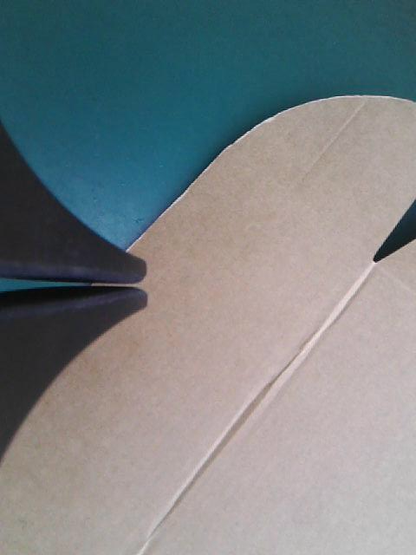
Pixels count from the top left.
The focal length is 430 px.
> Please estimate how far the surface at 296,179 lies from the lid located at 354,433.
13.1 centimetres.
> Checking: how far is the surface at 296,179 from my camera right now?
23.1 centimetres.
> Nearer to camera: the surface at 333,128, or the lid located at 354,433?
The lid located at 354,433.
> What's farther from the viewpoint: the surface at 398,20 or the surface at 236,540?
The surface at 398,20.
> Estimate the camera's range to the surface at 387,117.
24.3 centimetres.
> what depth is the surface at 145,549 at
18.2 centimetres.
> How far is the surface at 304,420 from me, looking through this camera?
20.1 centimetres.
